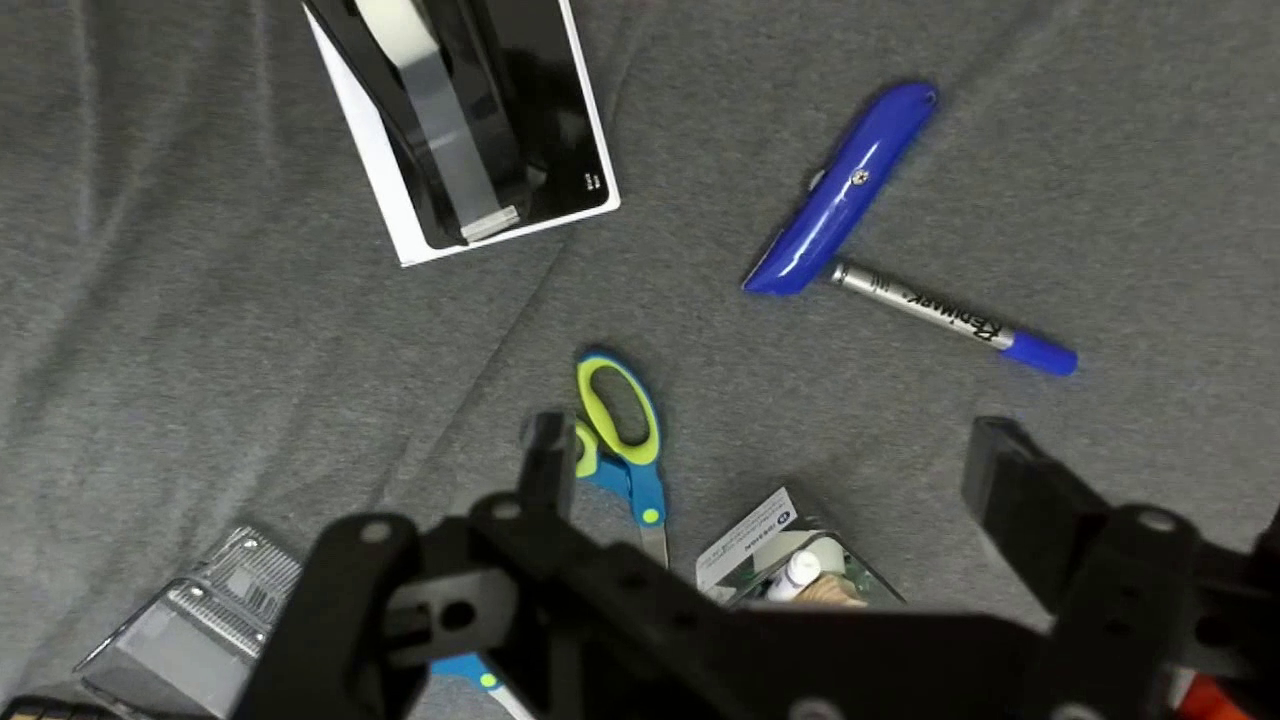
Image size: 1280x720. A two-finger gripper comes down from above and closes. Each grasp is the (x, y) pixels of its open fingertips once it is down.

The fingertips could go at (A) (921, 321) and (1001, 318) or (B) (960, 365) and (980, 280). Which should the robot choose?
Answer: B

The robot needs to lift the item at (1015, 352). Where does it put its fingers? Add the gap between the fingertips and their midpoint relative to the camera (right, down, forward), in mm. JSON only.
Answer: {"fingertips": [[931, 339], [960, 286]], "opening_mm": 35, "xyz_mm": [182, -31, 437]}

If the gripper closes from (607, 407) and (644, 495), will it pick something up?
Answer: No

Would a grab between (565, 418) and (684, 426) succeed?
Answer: Yes

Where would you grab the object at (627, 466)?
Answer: [[573, 460], [679, 446]]

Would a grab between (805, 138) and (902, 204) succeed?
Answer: Yes

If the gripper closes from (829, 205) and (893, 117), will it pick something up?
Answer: No

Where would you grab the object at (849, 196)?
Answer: [[800, 168], [875, 220]]

